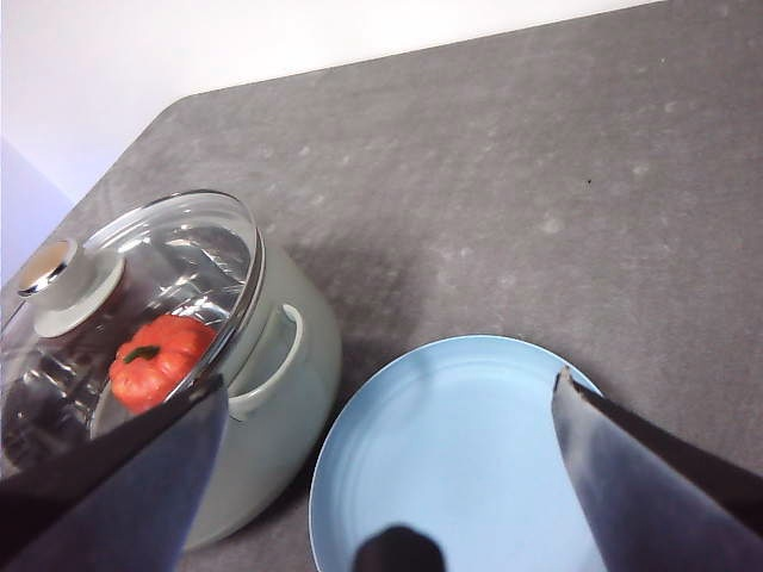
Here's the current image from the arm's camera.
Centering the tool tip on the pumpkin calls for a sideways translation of 0.160 m left.
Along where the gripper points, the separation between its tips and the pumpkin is 0.214 m.
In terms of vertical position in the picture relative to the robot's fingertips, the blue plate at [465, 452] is further down.
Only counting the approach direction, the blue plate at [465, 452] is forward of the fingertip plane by 0.176 m.
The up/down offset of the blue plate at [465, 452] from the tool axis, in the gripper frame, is 0.160 m down.
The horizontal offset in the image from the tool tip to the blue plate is 0.050 m right.
